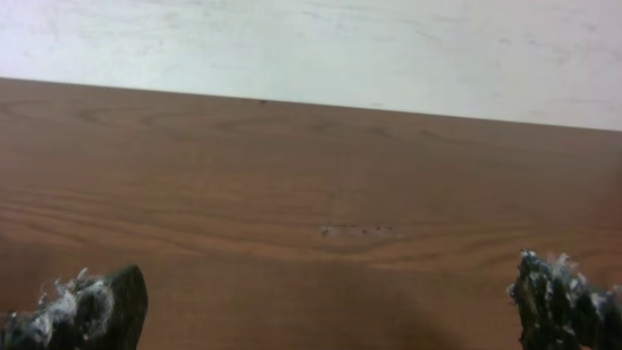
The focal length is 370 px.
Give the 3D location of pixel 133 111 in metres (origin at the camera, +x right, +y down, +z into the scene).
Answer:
(-0.259, -0.092, 0.541)

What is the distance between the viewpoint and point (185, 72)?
1.946 feet

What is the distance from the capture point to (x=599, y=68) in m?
0.563

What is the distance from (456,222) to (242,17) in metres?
0.415

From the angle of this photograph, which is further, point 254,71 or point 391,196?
point 254,71

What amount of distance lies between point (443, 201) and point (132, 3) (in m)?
0.517

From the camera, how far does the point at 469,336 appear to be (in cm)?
27.5

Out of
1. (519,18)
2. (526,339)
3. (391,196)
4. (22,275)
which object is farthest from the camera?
(519,18)

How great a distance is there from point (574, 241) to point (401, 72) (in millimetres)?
337

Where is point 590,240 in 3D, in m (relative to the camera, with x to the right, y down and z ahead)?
(0.294, 0.069, 0.377)

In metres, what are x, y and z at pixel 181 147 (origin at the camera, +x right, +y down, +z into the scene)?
(-0.164, -0.036, 0.471)

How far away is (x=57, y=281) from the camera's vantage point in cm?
29.1

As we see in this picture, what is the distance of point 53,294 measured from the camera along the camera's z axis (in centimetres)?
28.1

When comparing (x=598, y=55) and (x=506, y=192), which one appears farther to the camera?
(x=598, y=55)

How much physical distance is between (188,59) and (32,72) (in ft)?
0.861

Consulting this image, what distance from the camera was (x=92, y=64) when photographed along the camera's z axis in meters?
0.592

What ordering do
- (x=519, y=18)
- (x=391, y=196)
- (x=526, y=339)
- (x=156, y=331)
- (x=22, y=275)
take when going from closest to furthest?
(x=526, y=339), (x=156, y=331), (x=22, y=275), (x=391, y=196), (x=519, y=18)

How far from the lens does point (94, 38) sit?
57.0 centimetres

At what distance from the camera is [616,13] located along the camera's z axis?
520 mm

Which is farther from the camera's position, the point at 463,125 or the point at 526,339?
the point at 463,125

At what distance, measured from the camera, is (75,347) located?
0.070m

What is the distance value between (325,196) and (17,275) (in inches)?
10.87

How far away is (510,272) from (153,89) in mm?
571
